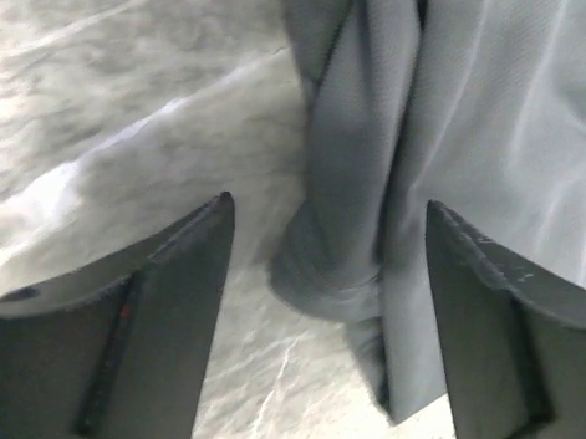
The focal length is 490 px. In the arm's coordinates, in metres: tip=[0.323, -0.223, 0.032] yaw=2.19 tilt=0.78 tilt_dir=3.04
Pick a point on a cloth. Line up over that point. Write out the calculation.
Cloth: pixel (489, 4)
Where the gripper would land: (301, 189)
Offset right in the image ≈ 0.057 m
Offset up in the image ≈ 0.060 m
Image right, in the arm's axes = (cos(yaw), sin(yaw)) = (cos(2.19), sin(2.19)) = (-0.580, 0.814)
Image up, in the arm's axes = (-sin(yaw), cos(yaw)) = (-0.814, -0.580)
Move = offset right × image right + offset up × image up = 0.057 × (-0.580, 0.814) + 0.060 × (-0.814, -0.580) = (-0.082, 0.012) m
Goal = tip + move = (0.323, -0.223) + (-0.082, 0.012) = (0.241, -0.211) m
Length of the move = √((-0.082)² + 0.012²) = 0.083 m
Lined up to begin with (within 0.02 m)? 0.083 ≥ 0.02, so no
